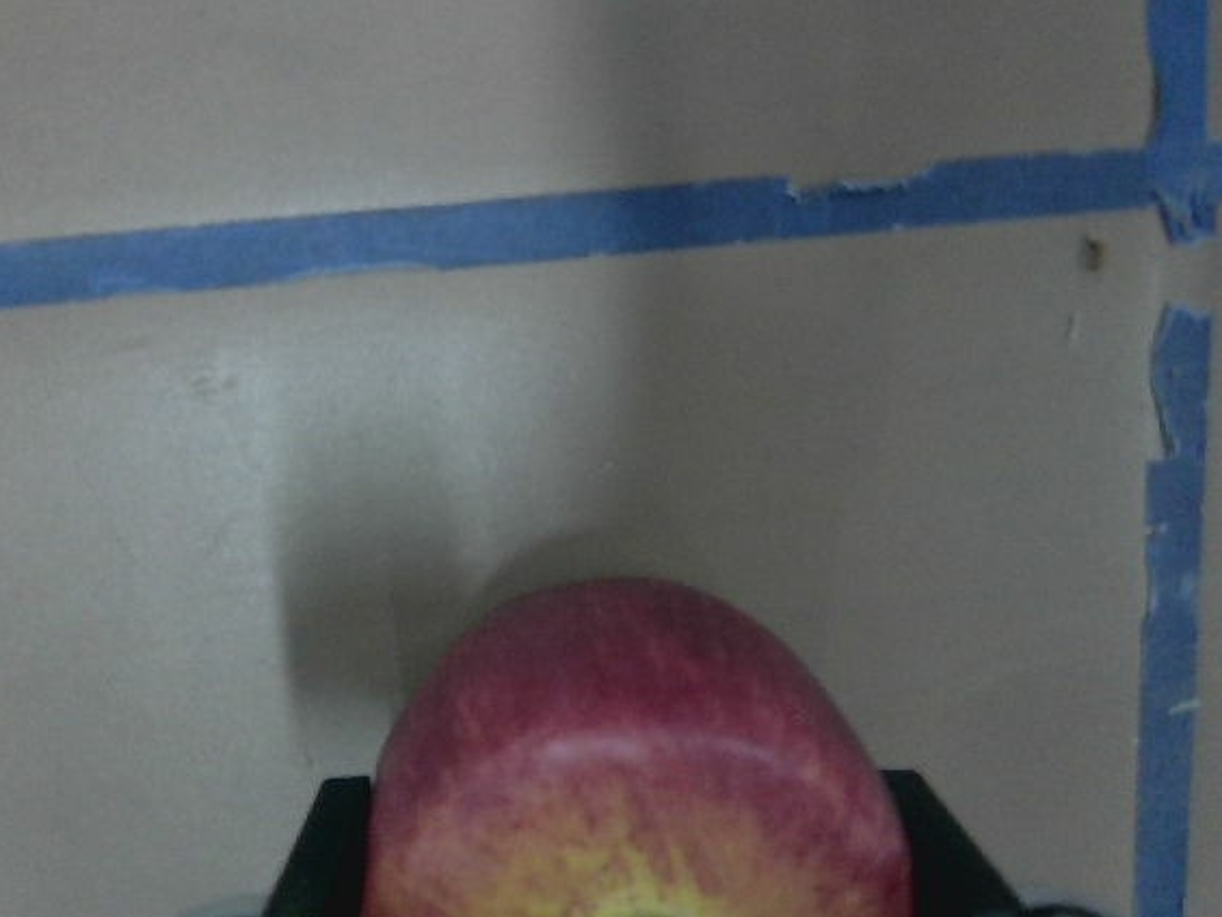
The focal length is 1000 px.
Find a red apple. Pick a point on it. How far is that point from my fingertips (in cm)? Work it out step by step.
Where the fingertips would meet: at (615, 811), depth ≈ 16.0 cm
Red apple: at (621, 781), depth ≈ 11.9 cm
Ahead = object depth − fingertip depth = 11.9 − 16.0 = -4.1 cm
Right of the fingertips ≈ -0.2 cm
Down from the fingertips ≈ -1.8 cm
Total distance = √(ahead² + right² + down²) = √((-4.1)² + (-0.2)² + (-1.8)²) = 4.5 cm
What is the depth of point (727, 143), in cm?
15.7
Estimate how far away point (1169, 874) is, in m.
0.183
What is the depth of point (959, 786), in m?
0.179
